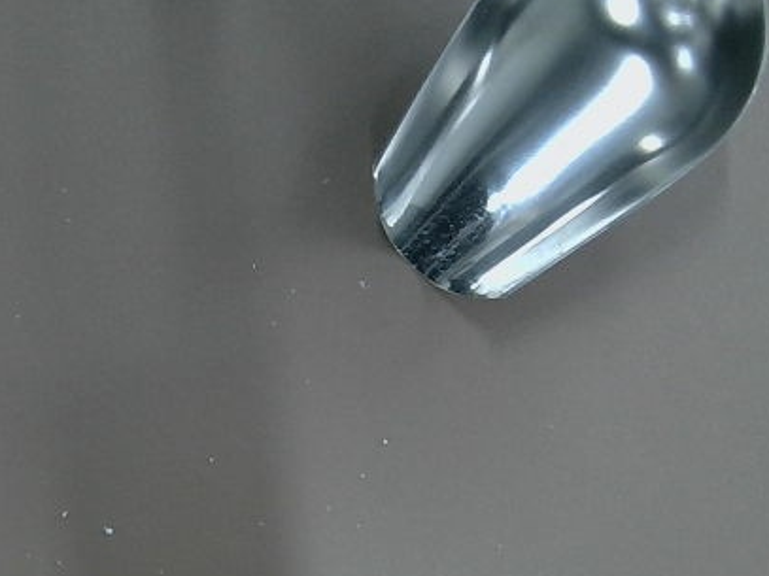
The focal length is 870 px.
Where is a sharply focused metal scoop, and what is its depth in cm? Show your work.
Position in the image: (594, 72)
Edges: (457, 29), (678, 178)
Span in the image = sqrt((678 - 457)^2 + (178 - 29)^2) = 267 px
True span ≈ 9.4 cm
Distance = focal length * true span / span in the image = 870 * 9.4 / 267 = 30.6 cm
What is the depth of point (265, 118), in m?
0.345
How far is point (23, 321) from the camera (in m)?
0.358
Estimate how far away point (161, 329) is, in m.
0.353
